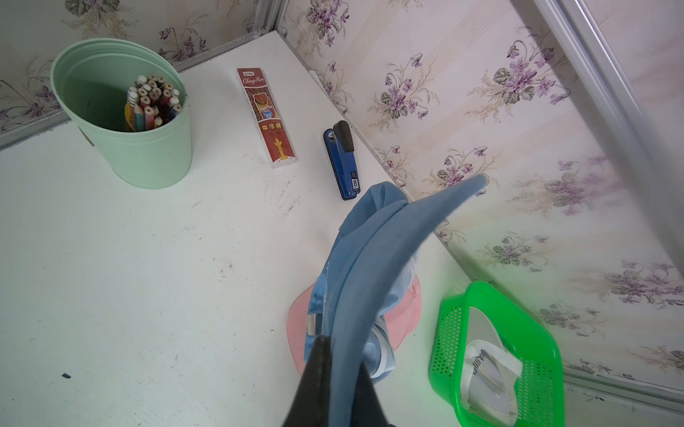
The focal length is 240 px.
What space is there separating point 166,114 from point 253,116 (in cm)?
22.9

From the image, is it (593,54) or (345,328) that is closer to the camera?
(345,328)

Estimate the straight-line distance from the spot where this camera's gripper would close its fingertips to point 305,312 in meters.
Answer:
0.34

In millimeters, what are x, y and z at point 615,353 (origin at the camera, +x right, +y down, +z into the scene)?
(680, 327, 587)

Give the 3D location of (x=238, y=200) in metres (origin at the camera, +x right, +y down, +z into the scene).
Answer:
(-0.174, -0.016, 0.421)

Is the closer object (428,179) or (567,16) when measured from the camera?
(567,16)

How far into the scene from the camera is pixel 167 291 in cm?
34.5

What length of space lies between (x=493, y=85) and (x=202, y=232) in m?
0.54

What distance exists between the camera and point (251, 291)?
397mm

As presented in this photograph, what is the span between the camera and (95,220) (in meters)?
0.33

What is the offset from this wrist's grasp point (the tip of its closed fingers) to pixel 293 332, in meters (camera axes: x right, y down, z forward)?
(-0.073, 0.135, 0.296)

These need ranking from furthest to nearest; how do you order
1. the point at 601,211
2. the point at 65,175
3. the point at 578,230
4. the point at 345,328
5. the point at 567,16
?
1. the point at 578,230
2. the point at 601,211
3. the point at 65,175
4. the point at 567,16
5. the point at 345,328

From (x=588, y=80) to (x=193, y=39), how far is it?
0.64 m

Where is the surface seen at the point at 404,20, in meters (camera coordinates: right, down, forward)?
(0.120, -0.320, 0.430)

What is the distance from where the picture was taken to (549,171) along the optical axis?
44.1 centimetres

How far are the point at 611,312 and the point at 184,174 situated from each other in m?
0.91

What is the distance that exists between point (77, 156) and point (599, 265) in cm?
92.2

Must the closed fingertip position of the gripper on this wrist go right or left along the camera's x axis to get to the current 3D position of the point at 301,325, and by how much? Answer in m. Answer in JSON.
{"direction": "left", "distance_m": 0.061}

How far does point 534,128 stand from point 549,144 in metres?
0.04

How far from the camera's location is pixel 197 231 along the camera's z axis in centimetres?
38.1

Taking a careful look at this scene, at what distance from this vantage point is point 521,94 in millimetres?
399

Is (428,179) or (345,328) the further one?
(428,179)

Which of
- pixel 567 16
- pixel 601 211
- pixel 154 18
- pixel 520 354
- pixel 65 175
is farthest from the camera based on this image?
pixel 520 354

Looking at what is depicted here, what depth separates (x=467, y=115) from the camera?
463 mm

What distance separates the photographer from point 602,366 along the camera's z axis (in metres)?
0.63

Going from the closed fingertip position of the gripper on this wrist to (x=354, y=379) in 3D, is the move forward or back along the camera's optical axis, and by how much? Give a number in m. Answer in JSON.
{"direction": "back", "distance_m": 0.026}

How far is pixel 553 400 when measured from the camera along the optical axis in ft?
1.89
